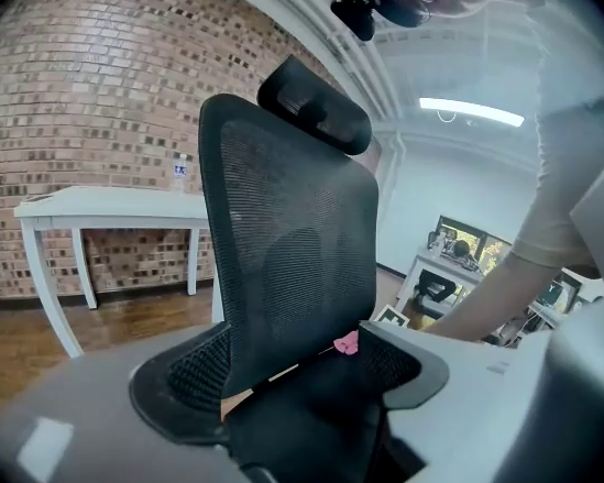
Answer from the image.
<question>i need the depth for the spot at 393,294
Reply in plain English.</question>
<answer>Estimated at 209.0 cm.</answer>
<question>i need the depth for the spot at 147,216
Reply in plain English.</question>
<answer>Estimated at 39.6 cm.</answer>
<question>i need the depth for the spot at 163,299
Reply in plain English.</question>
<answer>Estimated at 90.6 cm.</answer>
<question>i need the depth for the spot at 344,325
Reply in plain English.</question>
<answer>Estimated at 39.9 cm.</answer>
